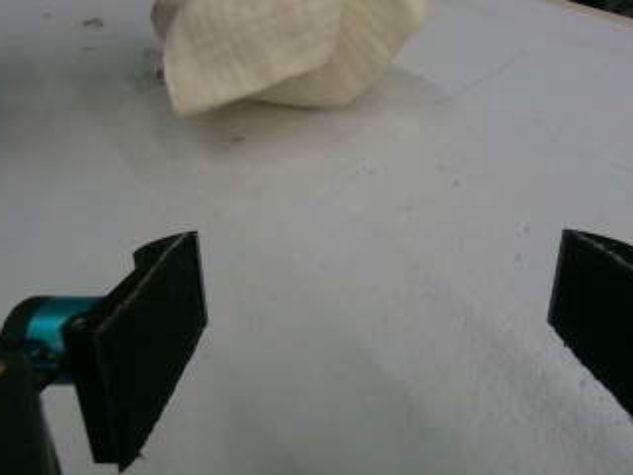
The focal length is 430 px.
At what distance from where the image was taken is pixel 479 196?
0.702 feet

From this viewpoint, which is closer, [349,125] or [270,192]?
[270,192]

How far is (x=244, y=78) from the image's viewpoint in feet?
0.728

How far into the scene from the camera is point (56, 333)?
0.072 meters

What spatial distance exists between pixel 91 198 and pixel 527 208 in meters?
0.218

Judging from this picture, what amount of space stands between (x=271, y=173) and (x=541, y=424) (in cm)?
16.6

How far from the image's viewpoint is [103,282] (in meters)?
0.185

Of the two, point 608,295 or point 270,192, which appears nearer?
point 608,295

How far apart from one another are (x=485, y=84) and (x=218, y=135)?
184 mm

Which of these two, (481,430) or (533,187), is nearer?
(481,430)

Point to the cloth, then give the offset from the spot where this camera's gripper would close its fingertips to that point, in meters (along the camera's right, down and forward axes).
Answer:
[277, 44], offset (-0.032, -0.104, 0.105)

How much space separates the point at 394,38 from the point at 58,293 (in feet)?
0.693

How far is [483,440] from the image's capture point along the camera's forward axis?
13.5cm

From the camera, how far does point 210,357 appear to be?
0.159 metres

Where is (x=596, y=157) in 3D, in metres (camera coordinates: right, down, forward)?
(0.157, -0.045, 0.234)

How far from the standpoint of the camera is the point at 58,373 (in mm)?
69

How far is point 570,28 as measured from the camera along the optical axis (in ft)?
1.162

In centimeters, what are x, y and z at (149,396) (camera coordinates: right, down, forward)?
(-2.9, 2.8, 7.6)
